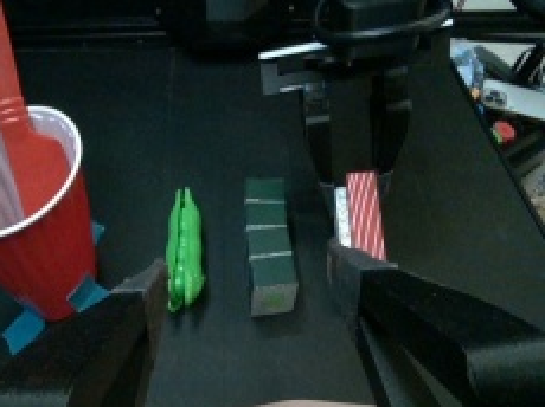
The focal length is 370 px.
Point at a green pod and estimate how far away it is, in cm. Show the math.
Pixel: (186, 252)
Opposite edges: (167, 250), (204, 250)
Size in the image = 204 - 167 = 37 px
Actual size ≈ 3.3 cm
Depth = focal length · actual size / size in the image = 370 · 3.3 / 37 = 33.0 cm
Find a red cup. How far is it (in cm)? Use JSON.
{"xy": [10, 181], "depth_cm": 29.9}
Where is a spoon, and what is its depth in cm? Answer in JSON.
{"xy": [1, 67], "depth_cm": 26.8}
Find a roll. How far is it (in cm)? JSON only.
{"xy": [268, 242], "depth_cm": 31.7}
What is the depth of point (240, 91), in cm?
47.0
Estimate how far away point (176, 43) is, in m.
0.515
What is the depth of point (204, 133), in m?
0.431
